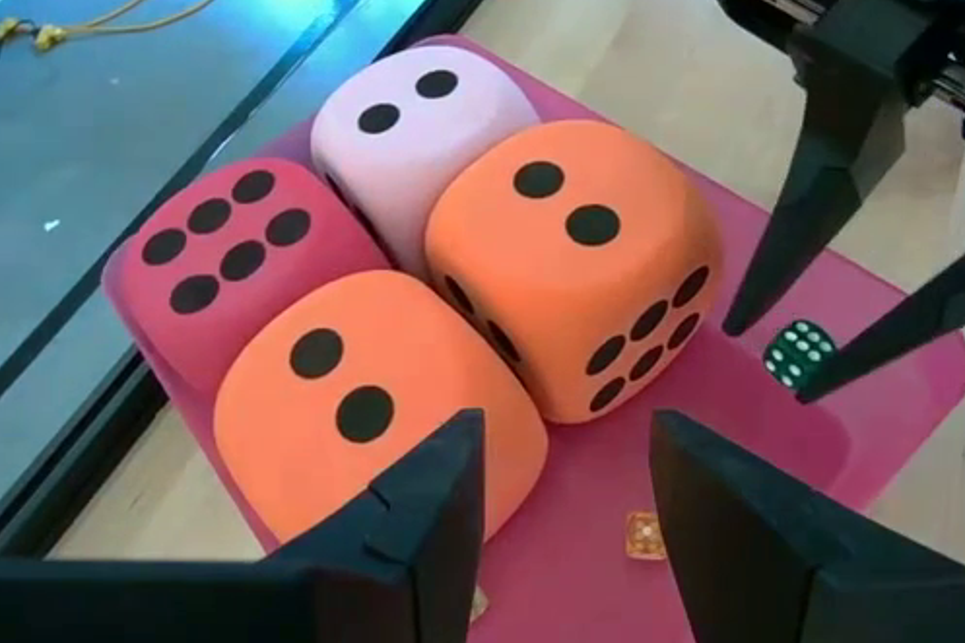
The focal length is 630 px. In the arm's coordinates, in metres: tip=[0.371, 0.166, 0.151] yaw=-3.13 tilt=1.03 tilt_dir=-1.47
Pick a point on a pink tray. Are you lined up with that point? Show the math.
Pink tray: at (585, 612)
Going straight down, the gripper lands at: (595, 638)
Gap right in the picture ≈ -0.003 m
Gap up in the picture ≈ 0.009 m
Picture right, in the arm's axes = (cos(yaw), sin(yaw)) = (cos(-3.13), sin(-3.13)) = (-1.000, -0.012)
Picture up, in the arm's axes = (-sin(yaw), cos(yaw)) = (0.012, -1.000)
Move = gap right * picture right + gap up * picture up = -0.003 * (-1.000, -0.012) + 0.009 * (0.012, -1.000) = (0.003, -0.009) m
New position = tip + move = (0.371, 0.166) + (0.003, -0.009) = (0.374, 0.157) m
Distance to move = sqrt(0.003^2 + (-0.009)^2) = 0.009 m
Lined up (within 0.02 m)? 0.009 < 0.02, so yes
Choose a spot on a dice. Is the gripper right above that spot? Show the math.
Dice: at (571, 239)
Going straight down, the gripper lands at: (595, 638)
Gap right in the picture ≈ 0.006 m, after correcting for the viewing angle (in raw pixels, the point is left of the landing spot)
Gap up in the picture ≈ 0.087 m
Picture right, in the arm's axes = (cos(yaw), sin(yaw)) = (cos(-3.13), sin(-3.13)) = (-1.000, -0.012)
Picture up, in the arm's axes = (-sin(yaw), cos(yaw)) = (0.012, -1.000)
Move = gap right * picture right + gap up * picture up = 0.006 * (-1.000, -0.012) + 0.087 * (0.012, -1.000) = (-0.005, -0.087) m
New position = tip + move = (0.371, 0.166) + (-0.005, -0.087) = (0.366, 0.079) m
Distance to move = sqrt((-0.005)^2 + (-0.087)^2) = 0.087 m
Lined up (within 0.02 m)? 0.087 >= 0.02, so no
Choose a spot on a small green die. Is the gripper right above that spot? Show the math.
Small green die: at (800, 346)
Going straight down, the gripper lands at: (595, 638)
Gap right in the picture ≈ 0.073 m
Gap up in the picture ≈ 0.062 m
Picture right, in the arm's axes = (cos(yaw), sin(yaw)) = (cos(-3.13), sin(-3.13)) = (-1.000, -0.012)
Picture up, in the arm's axes = (-sin(yaw), cos(yaw)) = (0.012, -1.000)
Move = gap right * picture right + gap up * picture up = 0.073 * (-1.000, -0.012) + 0.062 * (0.012, -1.000) = (-0.072, -0.063) m
New position = tip + move = (0.371, 0.166) + (-0.072, -0.063) = (0.299, 0.103) m
Distance to move = sqrt((-0.072)^2 + (-0.063)^2) = 0.096 m
Lined up (within 0.02 m)? 0.096 >= 0.02, so no
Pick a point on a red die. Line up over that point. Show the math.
Red die: at (253, 236)
Going straight down, the gripper lands at: (595, 638)
Gap right in the picture ≈ -0.105 m
Gap up in the picture ≈ 0.109 m
Picture right, in the arm's axes = (cos(yaw), sin(yaw)) = (cos(-3.13), sin(-3.13)) = (-1.000, -0.012)
Picture up, in the arm's axes = (-sin(yaw), cos(yaw)) = (0.012, -1.000)
Move = gap right * picture right + gap up * picture up = -0.105 * (-1.000, -0.012) + 0.109 * (0.012, -1.000) = (0.106, -0.108) m
New position = tip + move = (0.371, 0.166) + (0.106, -0.108) = (0.477, 0.058) m
Distance to move = sqrt(0.106^2 + (-0.108)^2) = 0.151 m
Lined up before moving (within 0.02 m)? 0.151 >= 0.02, so no
